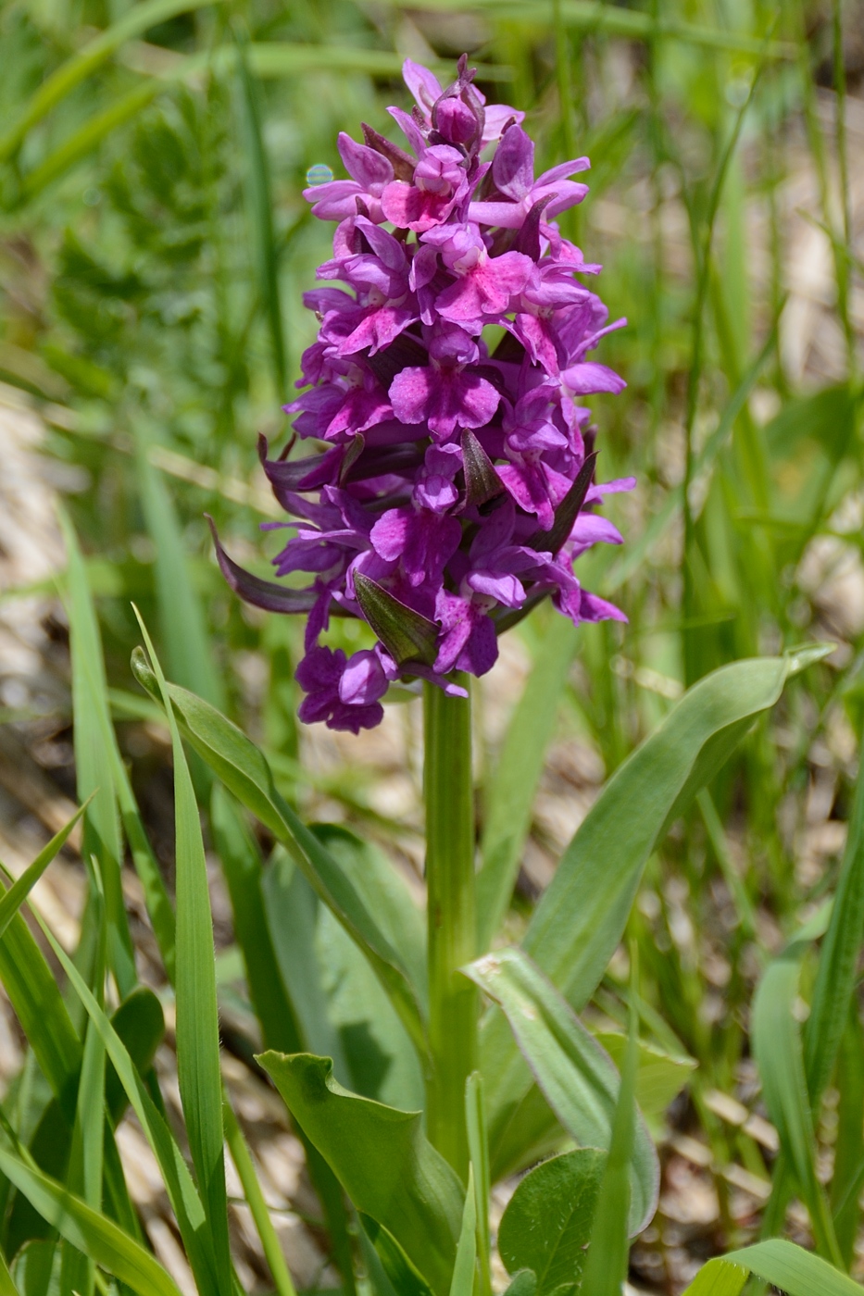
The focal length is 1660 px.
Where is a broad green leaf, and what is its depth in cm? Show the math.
Position in the image: (621, 859)
Edge pixels: (494, 1175), (743, 661)
Size in pixels = √((743 − 494)² + (1175 − 661)²) = 571 px
True size ≈ 7.3 cm
Depth = focal length × true size ÷ size in pixels = 1660 × 7.3 ÷ 571 = 21.2 cm
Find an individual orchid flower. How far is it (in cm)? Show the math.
Position in the image: (526, 185)
Edge pixels: (469, 207), (589, 165)
Size in pixels = √((589 − 469)² + (207 − 165)²) = 127 px
True size ≈ 1.4 cm
Depth = focal length × true size ÷ size in pixels = 1660 × 1.4 ÷ 127 = 18.3 cm
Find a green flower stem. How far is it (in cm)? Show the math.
Position in the image: (448, 922)
Edge pixels: (459, 677), (463, 1178)
Size in pixels = √((463 − 459)² + (1178 − 677)²) = 501 px
True size ≈ 6.3 cm
Depth = focal length × true size ÷ size in pixels = 1660 × 6.3 ÷ 501 = 20.9 cm
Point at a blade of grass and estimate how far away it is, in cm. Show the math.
Position in the image: (94, 761)
Edge pixels: (64, 516), (122, 998)
Size in pixels = √((122 − 64)² + (998 − 516)²) = 485 px
True size ≈ 6.1 cm
Depth = focal length × true size ÷ size in pixels = 1660 × 6.1 ÷ 485 = 20.9 cm
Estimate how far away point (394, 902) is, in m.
0.234
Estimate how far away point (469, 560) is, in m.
0.193
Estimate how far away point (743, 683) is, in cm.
20.6
